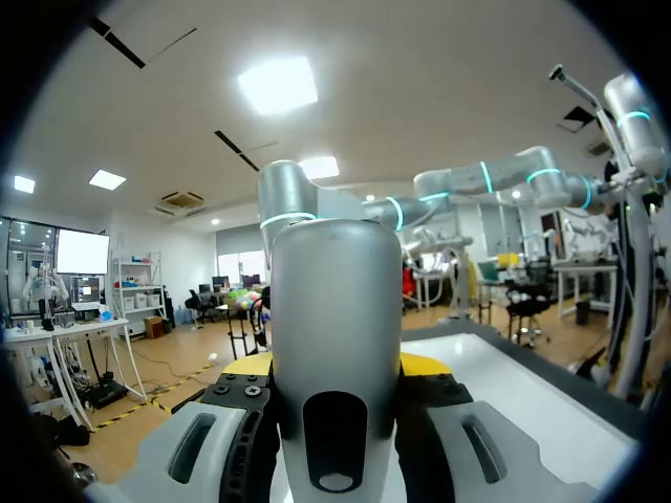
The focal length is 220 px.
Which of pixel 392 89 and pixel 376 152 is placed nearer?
pixel 392 89

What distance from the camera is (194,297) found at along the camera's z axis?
3979mm

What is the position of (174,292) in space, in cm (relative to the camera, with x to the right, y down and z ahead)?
(-388.1, 78.8, 409.0)

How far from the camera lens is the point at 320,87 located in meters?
1.568

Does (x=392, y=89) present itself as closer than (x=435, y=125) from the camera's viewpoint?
Yes

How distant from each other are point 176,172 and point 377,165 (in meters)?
3.113

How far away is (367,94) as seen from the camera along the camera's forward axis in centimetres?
171.5

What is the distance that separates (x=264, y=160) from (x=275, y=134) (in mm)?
643

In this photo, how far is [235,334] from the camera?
322.4cm

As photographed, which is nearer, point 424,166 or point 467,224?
point 424,166

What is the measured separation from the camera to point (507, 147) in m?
2.403

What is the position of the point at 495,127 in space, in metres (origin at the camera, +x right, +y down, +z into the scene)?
(2.024, -1.731, 1.996)

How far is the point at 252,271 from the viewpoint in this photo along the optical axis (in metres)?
5.123

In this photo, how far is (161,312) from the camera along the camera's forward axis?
3.546 metres

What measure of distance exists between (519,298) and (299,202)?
8.579 feet

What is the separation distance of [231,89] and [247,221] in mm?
4053

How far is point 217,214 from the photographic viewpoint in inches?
168.31
